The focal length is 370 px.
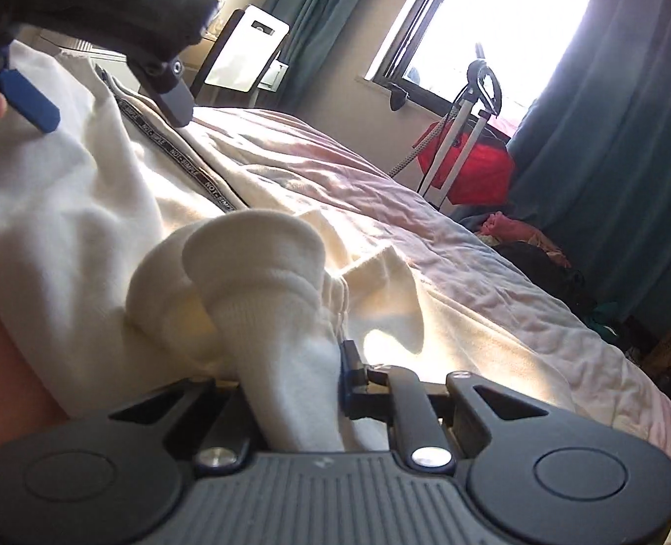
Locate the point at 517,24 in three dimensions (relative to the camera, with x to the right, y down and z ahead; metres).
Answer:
(0.928, -1.242, 1.372)

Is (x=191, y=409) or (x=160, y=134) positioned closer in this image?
(x=191, y=409)

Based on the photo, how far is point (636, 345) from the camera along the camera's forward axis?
1232 mm

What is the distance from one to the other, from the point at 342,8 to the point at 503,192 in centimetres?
127.3

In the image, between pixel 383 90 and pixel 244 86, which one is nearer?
pixel 244 86

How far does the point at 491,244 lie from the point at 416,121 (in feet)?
2.419

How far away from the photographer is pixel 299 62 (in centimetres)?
172.1

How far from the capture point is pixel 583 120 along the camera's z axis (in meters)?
1.209

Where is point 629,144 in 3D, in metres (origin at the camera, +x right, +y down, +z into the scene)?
(1.285, -0.547, 1.143)

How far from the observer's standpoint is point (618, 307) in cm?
129.7

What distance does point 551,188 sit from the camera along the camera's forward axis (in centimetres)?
134.1

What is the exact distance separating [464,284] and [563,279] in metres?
0.758

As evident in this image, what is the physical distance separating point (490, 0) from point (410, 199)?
164.1 centimetres

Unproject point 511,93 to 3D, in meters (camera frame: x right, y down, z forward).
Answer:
(0.859, -0.861, 1.483)

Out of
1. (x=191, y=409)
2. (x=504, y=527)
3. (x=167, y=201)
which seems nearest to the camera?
(x=504, y=527)

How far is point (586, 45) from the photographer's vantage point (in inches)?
43.72

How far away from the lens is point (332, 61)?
1742 millimetres

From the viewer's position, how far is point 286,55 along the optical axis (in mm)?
1707

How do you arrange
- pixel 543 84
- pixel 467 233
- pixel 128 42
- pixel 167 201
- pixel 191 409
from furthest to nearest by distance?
pixel 543 84, pixel 467 233, pixel 167 201, pixel 128 42, pixel 191 409

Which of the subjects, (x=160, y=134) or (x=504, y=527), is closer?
(x=504, y=527)

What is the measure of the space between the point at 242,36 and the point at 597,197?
5.247 feet

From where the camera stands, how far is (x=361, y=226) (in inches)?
17.97

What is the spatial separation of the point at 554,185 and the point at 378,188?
115.9 cm
